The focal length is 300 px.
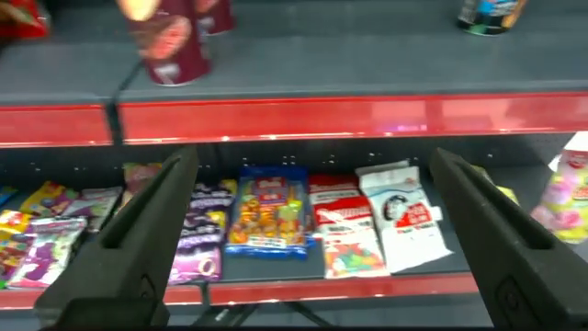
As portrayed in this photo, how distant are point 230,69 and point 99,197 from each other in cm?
55.9

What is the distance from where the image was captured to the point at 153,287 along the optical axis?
0.09 metres

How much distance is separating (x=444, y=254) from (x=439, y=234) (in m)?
0.04

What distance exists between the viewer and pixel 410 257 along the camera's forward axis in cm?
59.2

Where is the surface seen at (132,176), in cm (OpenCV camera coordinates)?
(-37.7, 1.3, 70.6)

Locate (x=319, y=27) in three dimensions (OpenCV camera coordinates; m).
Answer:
(0.035, -0.195, 0.411)

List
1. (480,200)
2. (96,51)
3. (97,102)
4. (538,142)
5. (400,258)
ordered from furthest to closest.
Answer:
(538,142) → (400,258) → (96,51) → (97,102) → (480,200)

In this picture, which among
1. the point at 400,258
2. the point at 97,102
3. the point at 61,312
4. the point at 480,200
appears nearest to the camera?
the point at 61,312

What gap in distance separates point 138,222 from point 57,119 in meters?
0.27

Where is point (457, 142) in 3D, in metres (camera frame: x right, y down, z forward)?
(0.396, -0.069, 0.731)

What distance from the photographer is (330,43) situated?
0.37 meters

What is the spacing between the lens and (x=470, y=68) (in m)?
0.32

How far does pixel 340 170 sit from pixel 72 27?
1.927 ft

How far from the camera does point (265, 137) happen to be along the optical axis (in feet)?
0.95

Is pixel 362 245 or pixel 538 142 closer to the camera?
pixel 362 245

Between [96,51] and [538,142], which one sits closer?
[96,51]

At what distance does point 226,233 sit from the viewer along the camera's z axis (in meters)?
0.63

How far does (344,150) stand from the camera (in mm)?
723

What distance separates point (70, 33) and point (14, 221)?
48.4 cm

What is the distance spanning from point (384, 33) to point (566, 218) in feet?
1.79

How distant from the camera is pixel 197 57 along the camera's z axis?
0.29 meters

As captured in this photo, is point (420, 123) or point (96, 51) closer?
point (420, 123)

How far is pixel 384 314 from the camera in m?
0.88
